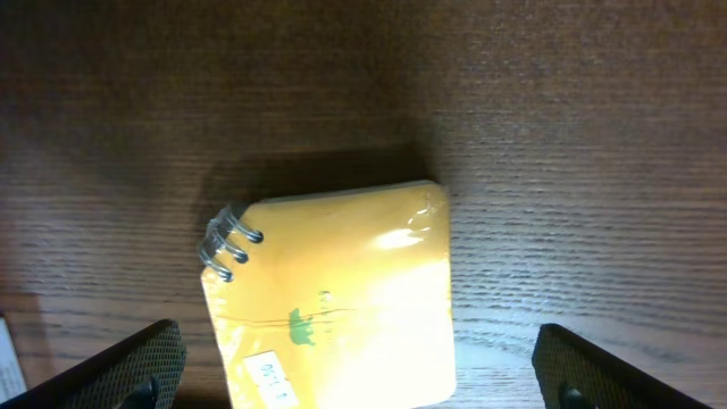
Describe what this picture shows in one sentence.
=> A small yellow notebook with wire rings at one corner lies on a dark wooden surface, with dark gripper fingertips at the lower left and lower right.
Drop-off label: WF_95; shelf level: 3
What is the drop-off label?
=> The drop-off label is WF_95.
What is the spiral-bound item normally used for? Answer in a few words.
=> Writing notes
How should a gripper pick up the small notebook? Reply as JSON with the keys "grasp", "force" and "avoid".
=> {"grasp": "close the jaws on two opposite edges", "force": "gentle", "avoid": "catching or bending the wire rings"}
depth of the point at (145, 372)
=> 3.1 in
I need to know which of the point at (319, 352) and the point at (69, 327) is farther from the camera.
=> the point at (69, 327)
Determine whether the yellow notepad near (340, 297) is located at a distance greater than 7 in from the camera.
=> no
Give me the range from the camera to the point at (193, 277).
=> 5.2 in
